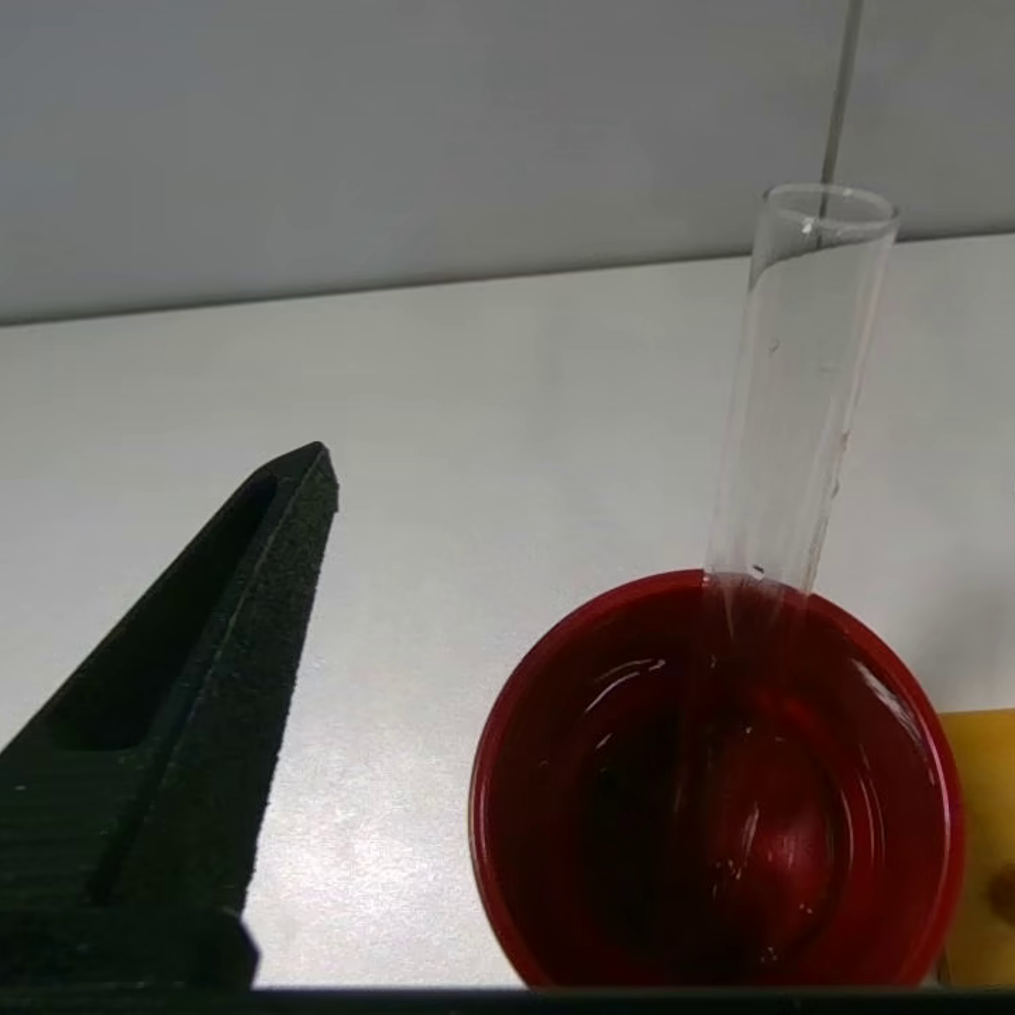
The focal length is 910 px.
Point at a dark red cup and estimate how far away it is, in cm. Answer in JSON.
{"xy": [833, 918], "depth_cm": 18.6}
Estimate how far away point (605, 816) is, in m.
0.22
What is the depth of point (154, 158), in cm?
26.6
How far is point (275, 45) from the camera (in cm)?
23.4
